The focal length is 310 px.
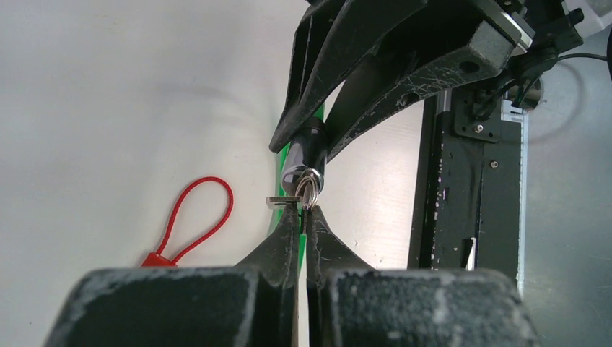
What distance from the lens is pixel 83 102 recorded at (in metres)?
0.37

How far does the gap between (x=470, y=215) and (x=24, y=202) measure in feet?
1.77

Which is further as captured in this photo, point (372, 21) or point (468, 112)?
point (468, 112)

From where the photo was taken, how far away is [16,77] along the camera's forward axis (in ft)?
1.21

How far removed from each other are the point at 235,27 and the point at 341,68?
33.0 cm

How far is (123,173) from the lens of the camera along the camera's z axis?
1.199 feet

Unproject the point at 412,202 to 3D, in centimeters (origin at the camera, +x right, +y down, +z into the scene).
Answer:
(13.8, 3.6, 40.6)

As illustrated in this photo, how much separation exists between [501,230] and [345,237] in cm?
21.2

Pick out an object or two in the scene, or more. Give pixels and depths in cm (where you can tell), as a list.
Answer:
- red loop tag (191,220): 36.6 cm
- key ring (310,190)

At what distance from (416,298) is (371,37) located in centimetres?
11.7

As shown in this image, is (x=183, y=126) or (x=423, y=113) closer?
(x=183, y=126)

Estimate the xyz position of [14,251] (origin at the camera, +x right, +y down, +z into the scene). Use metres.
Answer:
(-0.321, 0.084, 0.338)

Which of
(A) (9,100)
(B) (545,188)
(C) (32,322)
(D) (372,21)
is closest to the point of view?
(D) (372,21)

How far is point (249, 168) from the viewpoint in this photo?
1.263ft

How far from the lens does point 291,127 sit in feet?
0.56

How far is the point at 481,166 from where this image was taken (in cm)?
42.1

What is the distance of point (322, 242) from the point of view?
0.10m

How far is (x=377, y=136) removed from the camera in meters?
0.41
